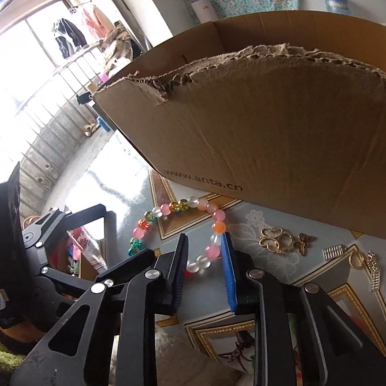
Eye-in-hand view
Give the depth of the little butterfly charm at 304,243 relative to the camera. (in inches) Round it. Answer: Approx. 5 in
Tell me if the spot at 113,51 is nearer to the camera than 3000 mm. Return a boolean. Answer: True
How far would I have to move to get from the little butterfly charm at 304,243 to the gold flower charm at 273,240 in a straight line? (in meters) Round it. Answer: Approx. 0.03 m
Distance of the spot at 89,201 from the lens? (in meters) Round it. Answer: Approx. 0.28 m
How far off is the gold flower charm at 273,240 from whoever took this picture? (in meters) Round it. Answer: Approx. 0.14 m
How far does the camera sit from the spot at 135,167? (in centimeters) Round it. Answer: Approx. 27 cm
